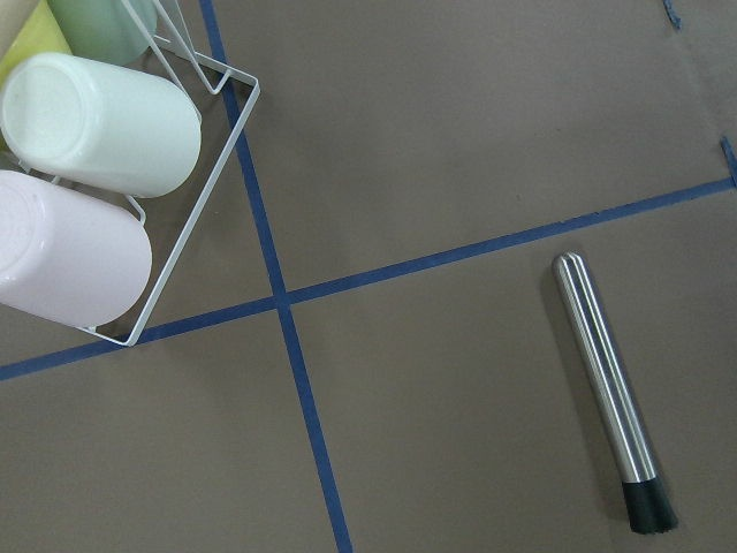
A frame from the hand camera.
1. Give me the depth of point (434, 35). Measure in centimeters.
45.9 centimeters
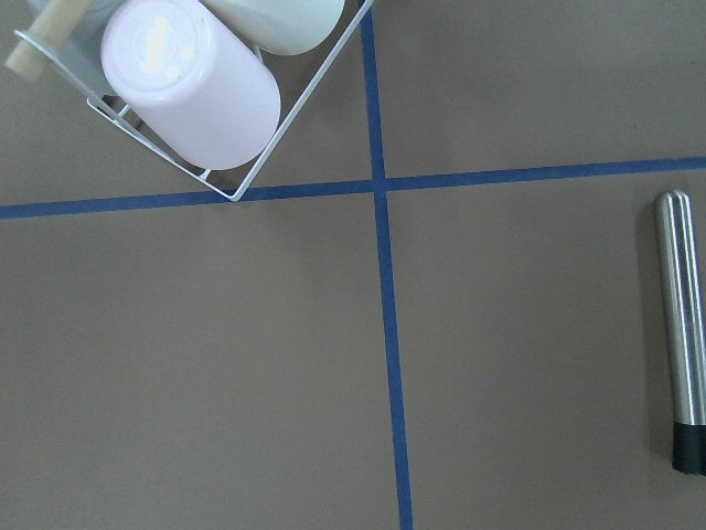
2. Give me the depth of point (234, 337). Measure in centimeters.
39.0 centimeters
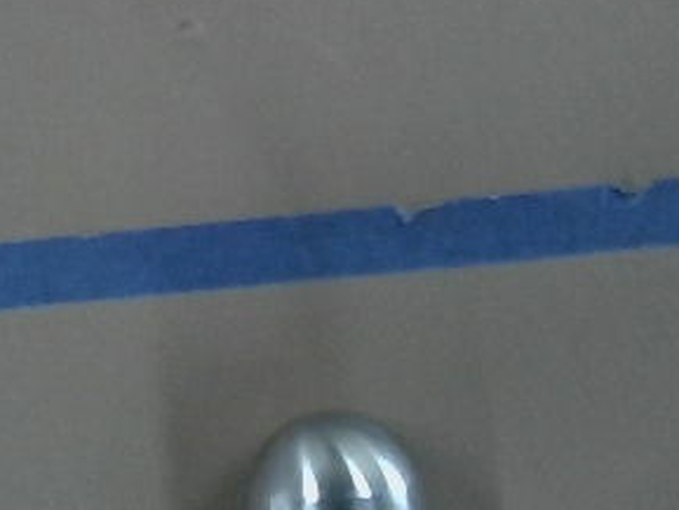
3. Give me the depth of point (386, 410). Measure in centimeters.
16.4 centimeters
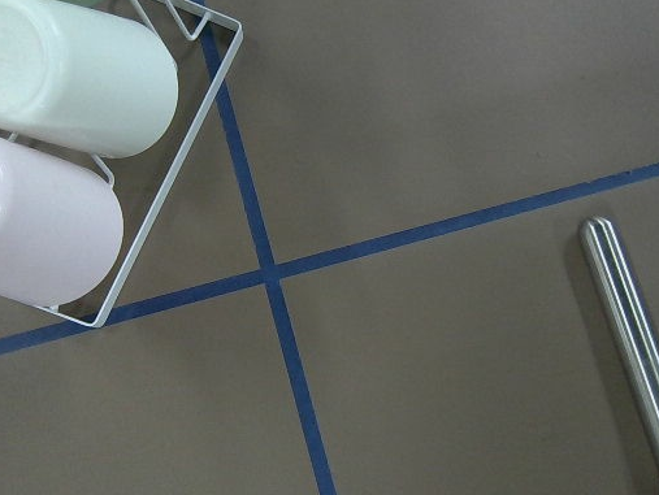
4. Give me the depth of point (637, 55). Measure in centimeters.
44.4 centimeters
